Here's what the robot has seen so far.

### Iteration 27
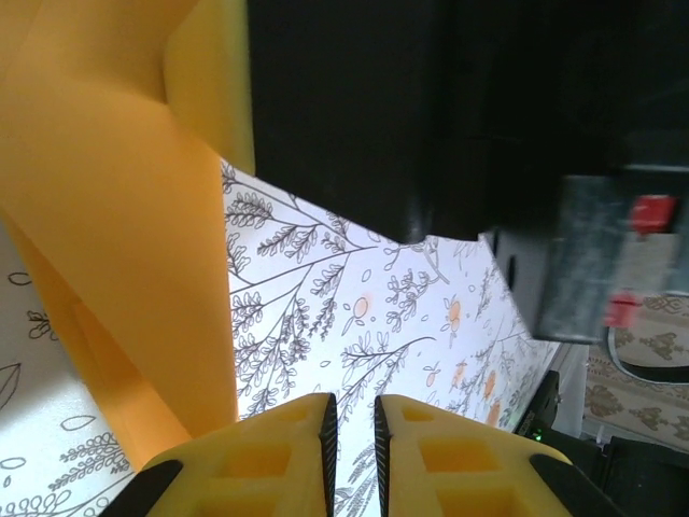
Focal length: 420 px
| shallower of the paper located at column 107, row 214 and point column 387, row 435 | Point column 387, row 435 |
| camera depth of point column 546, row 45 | 6.5 cm |
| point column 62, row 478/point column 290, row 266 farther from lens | Point column 290, row 266 |

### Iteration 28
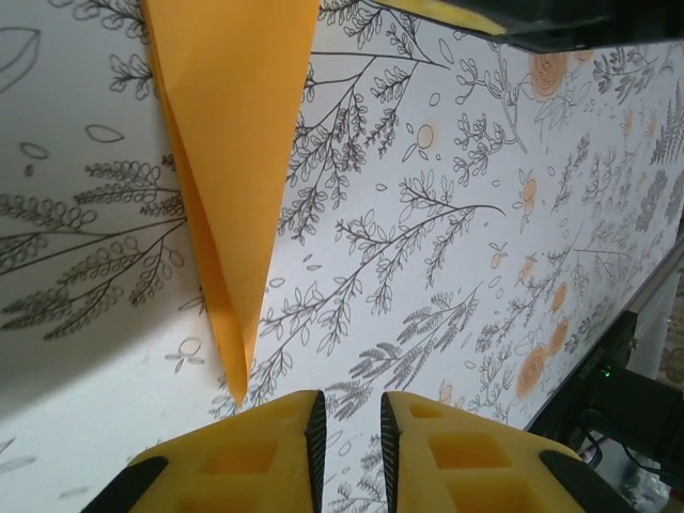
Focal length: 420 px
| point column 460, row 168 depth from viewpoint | 17.5 cm |
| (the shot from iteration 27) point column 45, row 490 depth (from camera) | 9.6 cm |

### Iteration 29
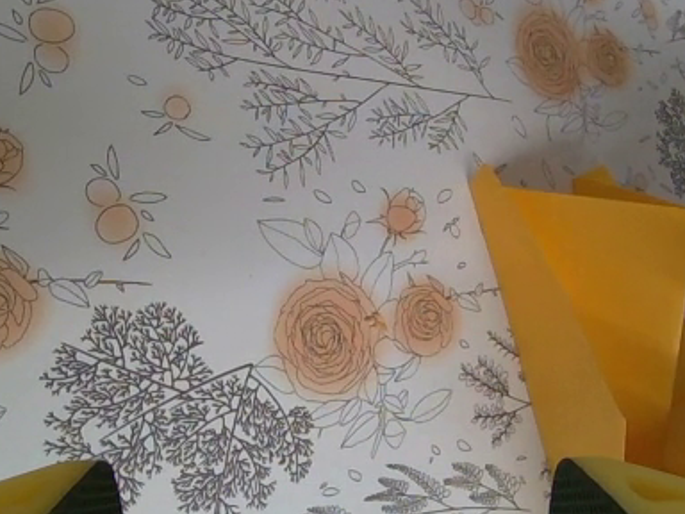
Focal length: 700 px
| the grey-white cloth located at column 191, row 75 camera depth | 22.1 cm |
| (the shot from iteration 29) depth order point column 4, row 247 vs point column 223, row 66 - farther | Point column 223, row 66 |
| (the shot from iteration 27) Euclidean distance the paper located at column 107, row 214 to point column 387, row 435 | 7.8 cm |
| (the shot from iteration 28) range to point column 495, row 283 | 22.2 cm |
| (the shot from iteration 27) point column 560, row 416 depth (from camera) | 55.0 cm |
